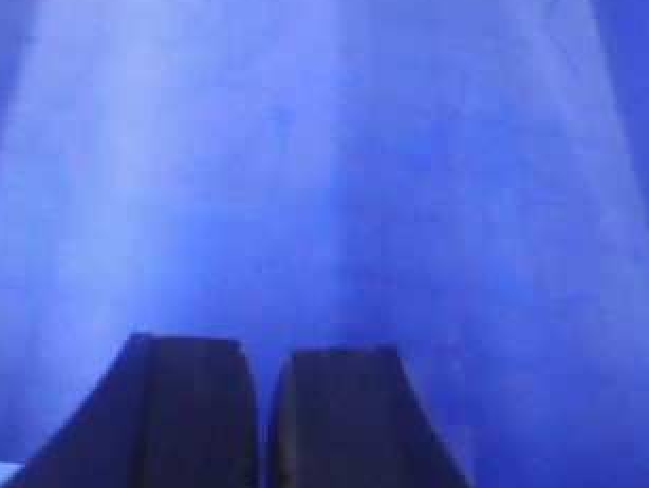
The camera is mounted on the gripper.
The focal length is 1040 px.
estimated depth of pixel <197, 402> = 10 cm
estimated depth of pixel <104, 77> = 43 cm
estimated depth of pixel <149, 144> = 41 cm
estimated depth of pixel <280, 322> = 38 cm
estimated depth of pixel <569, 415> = 39 cm
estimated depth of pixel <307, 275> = 40 cm
